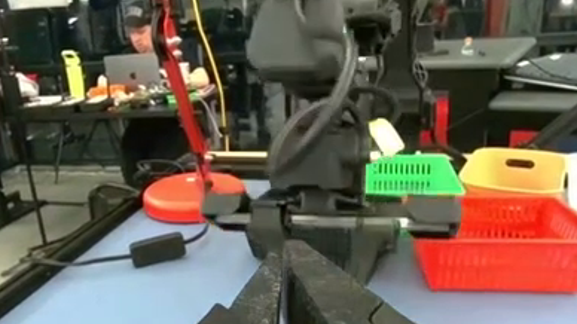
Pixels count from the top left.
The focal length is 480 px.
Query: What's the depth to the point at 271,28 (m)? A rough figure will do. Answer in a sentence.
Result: From where the picture was taken, the point at 271,28 is about 0.32 metres away.
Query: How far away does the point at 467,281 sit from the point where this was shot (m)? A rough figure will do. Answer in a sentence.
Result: The range from the camera to the point at 467,281 is 0.45 metres.
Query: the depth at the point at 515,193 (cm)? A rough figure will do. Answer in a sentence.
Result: The estimated depth of the point at 515,193 from the camera is 54 centimetres.
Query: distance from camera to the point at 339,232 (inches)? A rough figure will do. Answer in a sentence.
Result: The point at 339,232 sits 14 inches from the camera.
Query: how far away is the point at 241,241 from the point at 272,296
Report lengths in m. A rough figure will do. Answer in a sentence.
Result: From the point at 272,296 to the point at 241,241 it is 0.49 metres.
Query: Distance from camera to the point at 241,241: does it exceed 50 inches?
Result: No.
